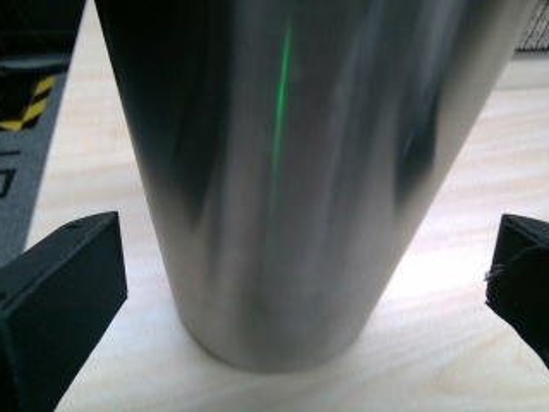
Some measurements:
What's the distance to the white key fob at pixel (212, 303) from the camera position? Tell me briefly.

I can't spot any white key fob.

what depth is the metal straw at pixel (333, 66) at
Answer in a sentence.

I don't see the metal straw anywhere in the frame.

Is there a tumbler in view? (Y/N)

Y

